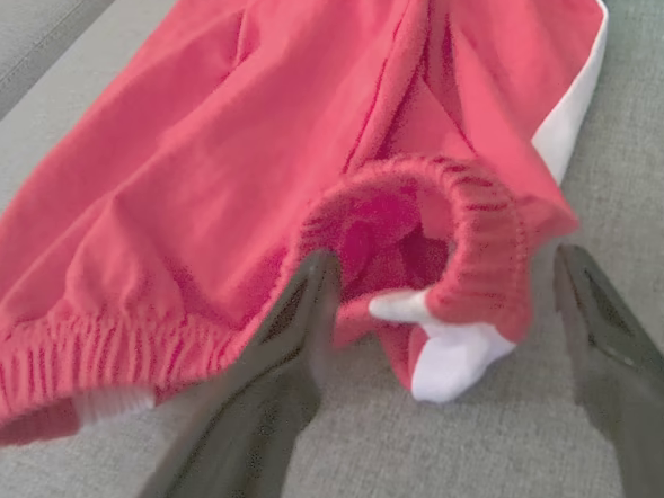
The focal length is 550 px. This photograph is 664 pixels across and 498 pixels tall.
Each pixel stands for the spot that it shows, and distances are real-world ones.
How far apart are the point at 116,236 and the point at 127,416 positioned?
0.059m

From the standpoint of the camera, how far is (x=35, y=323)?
5.65 inches

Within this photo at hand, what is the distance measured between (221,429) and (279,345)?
0.048ft

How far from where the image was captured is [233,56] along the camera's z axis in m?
0.207

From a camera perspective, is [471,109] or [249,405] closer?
[249,405]

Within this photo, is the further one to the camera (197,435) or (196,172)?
(196,172)

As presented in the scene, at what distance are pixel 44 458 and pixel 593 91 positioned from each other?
0.661 ft

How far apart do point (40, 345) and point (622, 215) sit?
5.98 inches

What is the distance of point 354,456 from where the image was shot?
0.142m

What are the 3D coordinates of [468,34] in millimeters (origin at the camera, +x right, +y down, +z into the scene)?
(44, -71, 173)

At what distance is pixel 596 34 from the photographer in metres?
0.170

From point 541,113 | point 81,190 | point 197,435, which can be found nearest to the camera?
point 197,435

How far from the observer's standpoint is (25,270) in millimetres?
167

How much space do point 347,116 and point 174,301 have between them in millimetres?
67

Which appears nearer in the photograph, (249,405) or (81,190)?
(249,405)

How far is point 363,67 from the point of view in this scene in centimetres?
16.6

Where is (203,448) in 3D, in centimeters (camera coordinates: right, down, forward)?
(-1.5, 2.4, 7.2)

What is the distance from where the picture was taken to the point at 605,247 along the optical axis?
145 millimetres

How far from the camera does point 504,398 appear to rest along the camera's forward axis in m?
0.135

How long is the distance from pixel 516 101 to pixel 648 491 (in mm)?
123

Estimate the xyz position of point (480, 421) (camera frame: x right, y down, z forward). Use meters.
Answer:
(0.037, 0.043, 0.134)

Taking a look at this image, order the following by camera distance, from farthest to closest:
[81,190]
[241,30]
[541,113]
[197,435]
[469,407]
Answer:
[241,30]
[81,190]
[541,113]
[469,407]
[197,435]

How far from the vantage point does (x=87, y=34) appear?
40.0 centimetres
